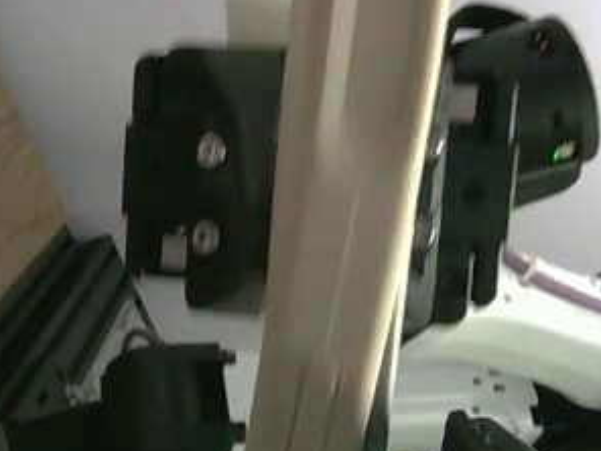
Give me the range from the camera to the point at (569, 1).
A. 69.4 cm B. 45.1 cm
A
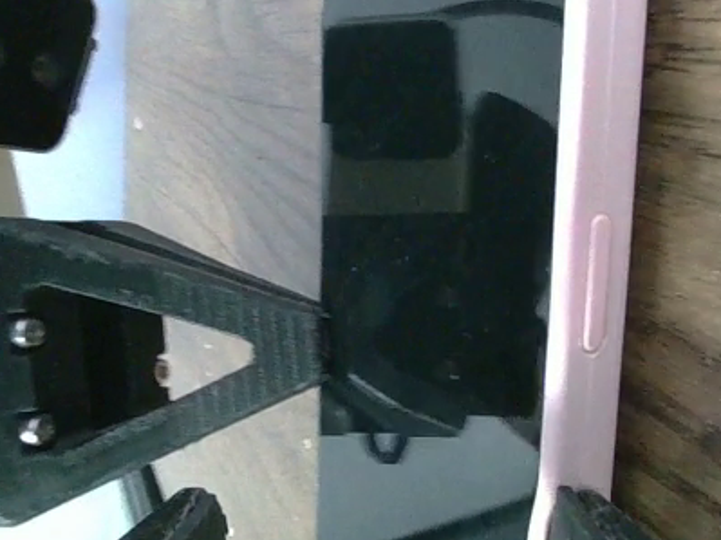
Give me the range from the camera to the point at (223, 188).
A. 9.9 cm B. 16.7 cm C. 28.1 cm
C
